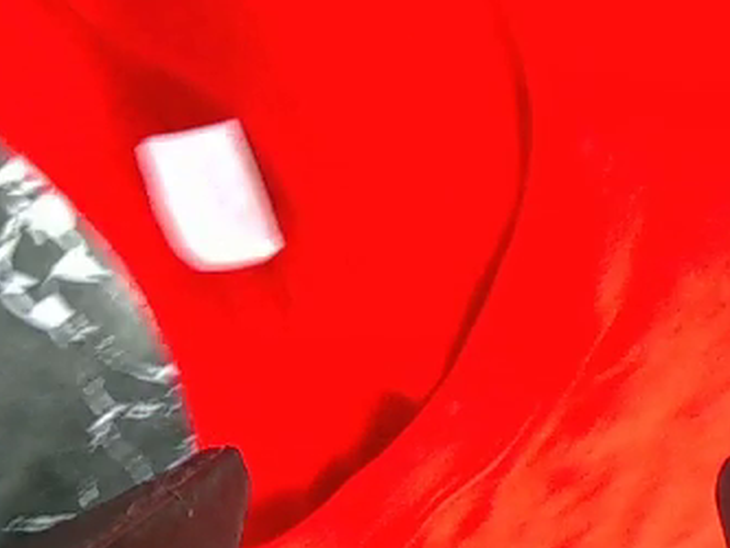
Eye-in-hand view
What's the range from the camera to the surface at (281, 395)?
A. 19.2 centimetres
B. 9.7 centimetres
A
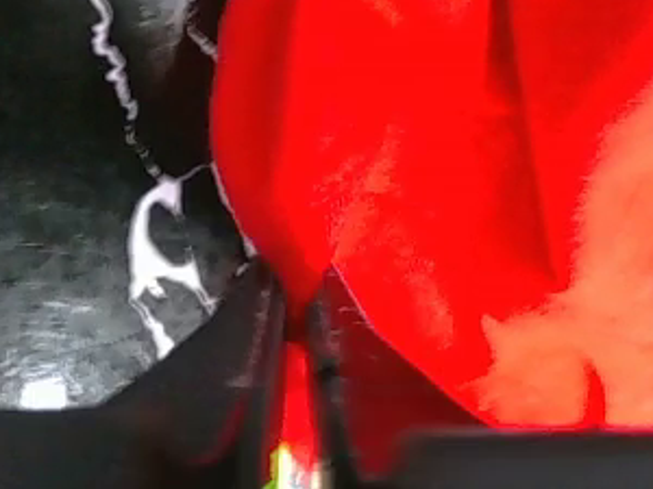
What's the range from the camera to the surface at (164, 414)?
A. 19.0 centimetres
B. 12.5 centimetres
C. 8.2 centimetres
C
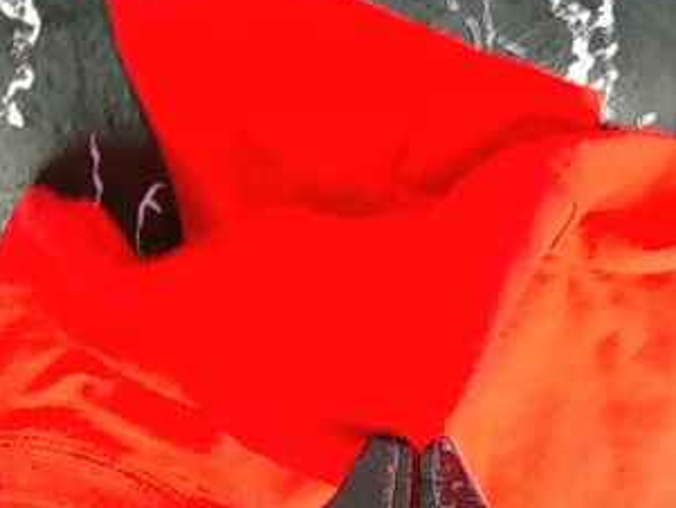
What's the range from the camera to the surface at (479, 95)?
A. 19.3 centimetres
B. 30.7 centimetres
B
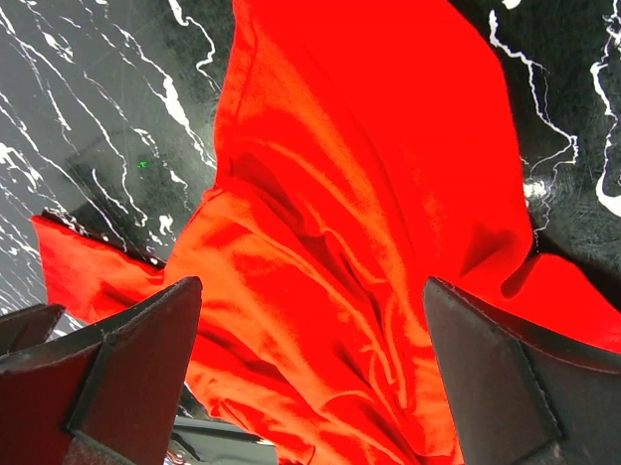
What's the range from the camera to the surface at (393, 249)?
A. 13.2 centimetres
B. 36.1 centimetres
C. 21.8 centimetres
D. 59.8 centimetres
C
